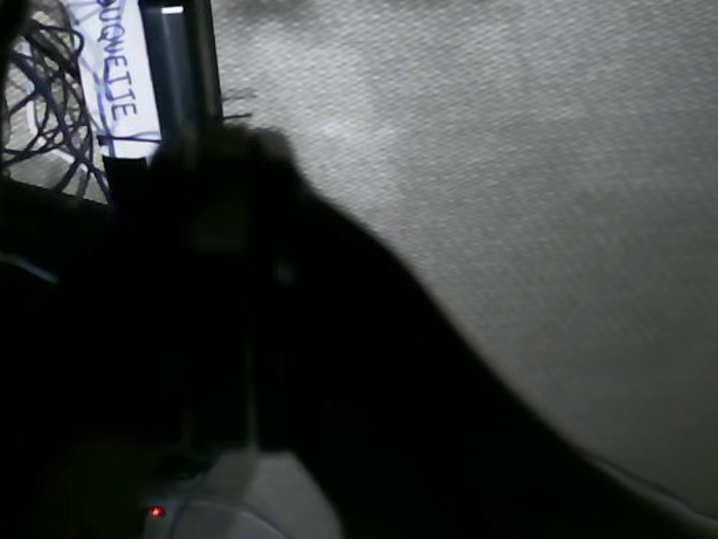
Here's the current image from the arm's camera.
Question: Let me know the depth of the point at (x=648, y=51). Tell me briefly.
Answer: About 746 millimetres.

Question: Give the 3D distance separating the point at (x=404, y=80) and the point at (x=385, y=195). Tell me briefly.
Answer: Estimated: 131 millimetres.

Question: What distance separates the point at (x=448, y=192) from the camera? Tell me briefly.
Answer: It's 820 millimetres away.

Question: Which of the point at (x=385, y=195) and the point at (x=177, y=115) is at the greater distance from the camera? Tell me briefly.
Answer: The point at (x=385, y=195) lies farther out.

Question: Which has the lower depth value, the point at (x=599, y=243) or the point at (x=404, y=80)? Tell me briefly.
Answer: The point at (x=404, y=80) is nearer.

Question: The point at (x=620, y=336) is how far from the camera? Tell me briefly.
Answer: It's roughly 963 millimetres from the lens.

